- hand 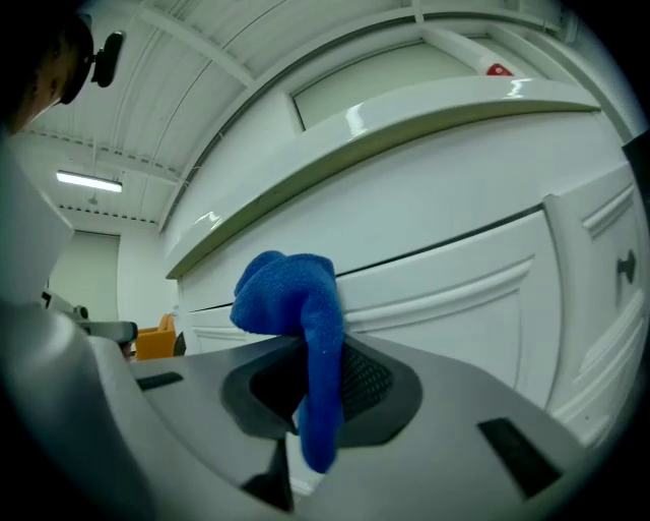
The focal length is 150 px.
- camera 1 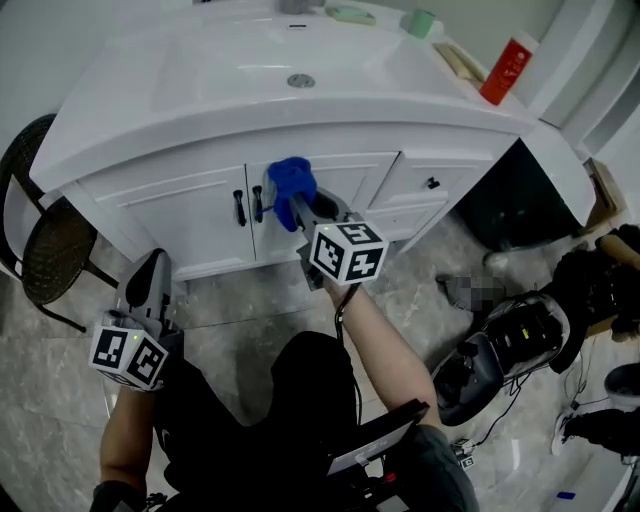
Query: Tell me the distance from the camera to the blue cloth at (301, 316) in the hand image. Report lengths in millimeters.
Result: 90 millimetres
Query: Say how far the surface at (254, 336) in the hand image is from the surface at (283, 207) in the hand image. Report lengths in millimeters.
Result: 163 millimetres
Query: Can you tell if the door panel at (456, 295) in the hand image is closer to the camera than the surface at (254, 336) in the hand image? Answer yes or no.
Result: yes
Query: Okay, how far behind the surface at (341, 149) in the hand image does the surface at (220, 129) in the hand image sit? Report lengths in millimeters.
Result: 1271 millimetres
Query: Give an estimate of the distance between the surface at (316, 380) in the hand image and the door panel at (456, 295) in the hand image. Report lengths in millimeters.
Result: 114 millimetres
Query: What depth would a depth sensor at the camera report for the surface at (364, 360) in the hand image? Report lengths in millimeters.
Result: 69 millimetres
